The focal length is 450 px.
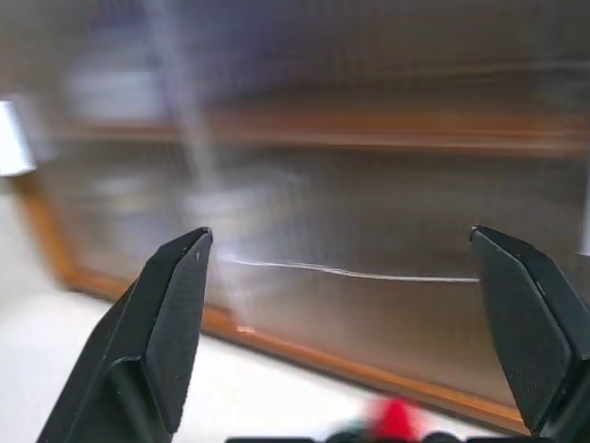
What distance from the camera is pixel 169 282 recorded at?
0.082 meters

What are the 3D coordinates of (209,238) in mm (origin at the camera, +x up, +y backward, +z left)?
(-4, -109, 21)

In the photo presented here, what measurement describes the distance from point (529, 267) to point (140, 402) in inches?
2.86

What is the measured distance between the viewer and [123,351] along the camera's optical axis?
68mm

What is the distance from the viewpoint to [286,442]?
64 mm

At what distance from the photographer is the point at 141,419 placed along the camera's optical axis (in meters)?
0.072

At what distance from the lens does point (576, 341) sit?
6.7cm

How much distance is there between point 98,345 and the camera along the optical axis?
7.0cm

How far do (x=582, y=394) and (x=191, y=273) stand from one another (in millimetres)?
73

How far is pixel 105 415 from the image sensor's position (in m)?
0.065

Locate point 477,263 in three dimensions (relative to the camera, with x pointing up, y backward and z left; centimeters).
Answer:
(-1.0, -10.4, -4.3)

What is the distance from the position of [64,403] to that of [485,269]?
85mm

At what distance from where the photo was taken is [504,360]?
3.46 inches

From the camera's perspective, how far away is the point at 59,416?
62 mm

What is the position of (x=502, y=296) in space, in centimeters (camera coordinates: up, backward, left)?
(-1.5, -9.0, -4.2)

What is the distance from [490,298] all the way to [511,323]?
12 millimetres
